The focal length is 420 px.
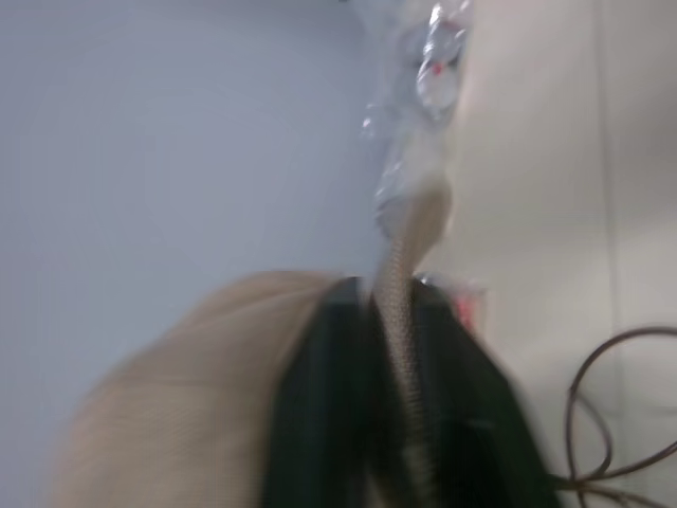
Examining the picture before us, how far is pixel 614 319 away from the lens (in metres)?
0.254

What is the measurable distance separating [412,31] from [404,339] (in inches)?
22.77

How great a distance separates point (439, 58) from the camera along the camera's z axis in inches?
19.91

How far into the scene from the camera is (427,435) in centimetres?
6.3

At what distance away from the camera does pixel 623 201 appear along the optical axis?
258mm

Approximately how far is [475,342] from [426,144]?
50.3cm

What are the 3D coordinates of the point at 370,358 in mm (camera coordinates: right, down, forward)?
(6, 18, 72)

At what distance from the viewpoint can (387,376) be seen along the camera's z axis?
7.0 centimetres

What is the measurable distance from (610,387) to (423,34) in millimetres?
462

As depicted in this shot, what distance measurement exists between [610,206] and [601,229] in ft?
0.051

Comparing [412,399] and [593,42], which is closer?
[412,399]

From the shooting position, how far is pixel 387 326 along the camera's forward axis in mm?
74

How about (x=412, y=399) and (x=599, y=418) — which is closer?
(x=412, y=399)

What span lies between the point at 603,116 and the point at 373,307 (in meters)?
0.288

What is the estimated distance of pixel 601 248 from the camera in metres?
0.271

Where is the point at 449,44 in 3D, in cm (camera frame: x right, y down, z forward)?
(13.3, -25.4, 49.6)

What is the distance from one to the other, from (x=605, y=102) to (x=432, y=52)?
284 millimetres

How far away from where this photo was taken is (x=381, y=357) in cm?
7.2

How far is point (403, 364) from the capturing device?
6.8 cm

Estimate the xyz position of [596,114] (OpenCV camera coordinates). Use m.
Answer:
(0.180, -0.099, 0.288)
